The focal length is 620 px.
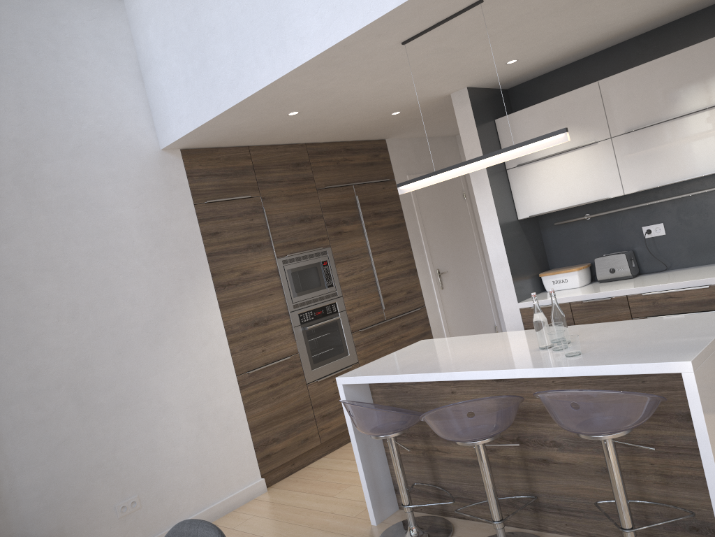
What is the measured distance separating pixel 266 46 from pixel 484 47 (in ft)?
4.25

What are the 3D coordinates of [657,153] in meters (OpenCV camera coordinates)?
(1.96, -0.75, 4.04)

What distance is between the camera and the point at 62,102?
3.82 m

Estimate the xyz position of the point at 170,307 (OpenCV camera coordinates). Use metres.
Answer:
(-1.25, 0.26, 4.11)

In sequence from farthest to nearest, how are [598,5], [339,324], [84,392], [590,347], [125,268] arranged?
1. [339,324]
2. [125,268]
3. [84,392]
4. [598,5]
5. [590,347]

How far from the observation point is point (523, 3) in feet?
10.1

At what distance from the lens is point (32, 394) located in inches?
136

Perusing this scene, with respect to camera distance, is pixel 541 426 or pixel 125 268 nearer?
pixel 541 426

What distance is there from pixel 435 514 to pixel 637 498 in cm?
116

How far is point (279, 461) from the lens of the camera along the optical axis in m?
4.54

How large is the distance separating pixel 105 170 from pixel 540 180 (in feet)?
10.0

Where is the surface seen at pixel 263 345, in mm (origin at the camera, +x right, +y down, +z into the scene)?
(-697, 572, 4592)

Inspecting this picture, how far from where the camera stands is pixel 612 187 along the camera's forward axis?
428 cm

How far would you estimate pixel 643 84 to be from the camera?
403 cm

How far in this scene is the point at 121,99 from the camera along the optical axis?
410cm

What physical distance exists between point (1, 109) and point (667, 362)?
144 inches

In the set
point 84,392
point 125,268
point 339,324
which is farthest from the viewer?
point 339,324

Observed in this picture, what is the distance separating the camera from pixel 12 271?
348cm

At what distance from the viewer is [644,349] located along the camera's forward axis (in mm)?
2456

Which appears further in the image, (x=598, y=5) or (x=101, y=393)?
(x=101, y=393)

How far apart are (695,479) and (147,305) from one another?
317 cm

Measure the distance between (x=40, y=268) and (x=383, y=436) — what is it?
2.19 m

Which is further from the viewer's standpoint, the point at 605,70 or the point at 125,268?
the point at 605,70
